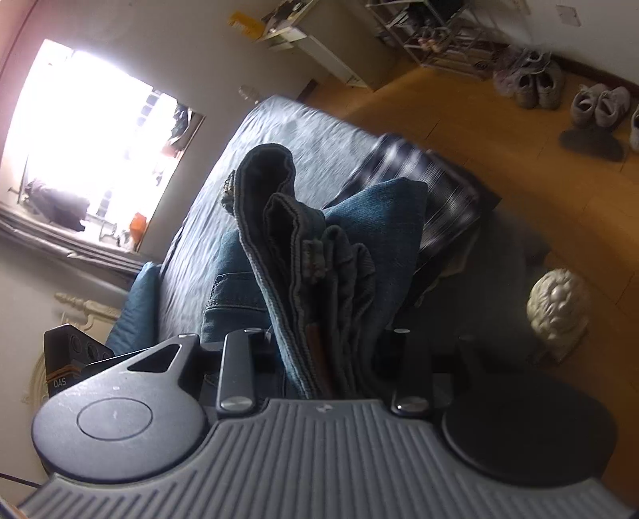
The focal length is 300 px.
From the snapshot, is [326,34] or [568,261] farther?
[326,34]

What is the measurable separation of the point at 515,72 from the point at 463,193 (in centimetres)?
96.8

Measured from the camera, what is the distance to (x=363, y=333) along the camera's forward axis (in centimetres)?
9.8

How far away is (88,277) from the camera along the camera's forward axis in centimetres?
202.9

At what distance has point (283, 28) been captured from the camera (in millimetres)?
1295

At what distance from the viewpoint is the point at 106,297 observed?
6.699 ft

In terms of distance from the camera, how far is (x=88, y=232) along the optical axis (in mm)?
2219

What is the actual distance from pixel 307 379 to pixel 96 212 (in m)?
3.35

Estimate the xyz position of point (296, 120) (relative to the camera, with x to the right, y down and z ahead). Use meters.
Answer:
(-0.111, -0.522, 1.099)

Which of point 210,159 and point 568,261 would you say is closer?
point 568,261

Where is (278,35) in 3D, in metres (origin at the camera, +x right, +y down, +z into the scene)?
(-0.276, -1.317, 1.445)

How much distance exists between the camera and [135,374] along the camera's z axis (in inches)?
2.40

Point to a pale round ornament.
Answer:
(559, 311)

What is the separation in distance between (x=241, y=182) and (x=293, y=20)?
1652 mm

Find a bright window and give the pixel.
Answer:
(92, 147)

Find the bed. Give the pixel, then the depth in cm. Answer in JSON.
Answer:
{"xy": [288, 132], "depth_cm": 110.6}

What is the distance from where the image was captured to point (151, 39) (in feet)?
4.77

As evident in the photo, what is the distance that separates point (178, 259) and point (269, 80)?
152.9cm

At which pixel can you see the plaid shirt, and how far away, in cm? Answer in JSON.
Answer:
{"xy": [443, 196], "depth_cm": 40.7}

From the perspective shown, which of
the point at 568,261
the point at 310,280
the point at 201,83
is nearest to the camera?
the point at 310,280

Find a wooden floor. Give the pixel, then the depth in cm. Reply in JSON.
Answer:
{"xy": [519, 159], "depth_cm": 90.6}

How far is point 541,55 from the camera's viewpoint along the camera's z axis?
749 millimetres
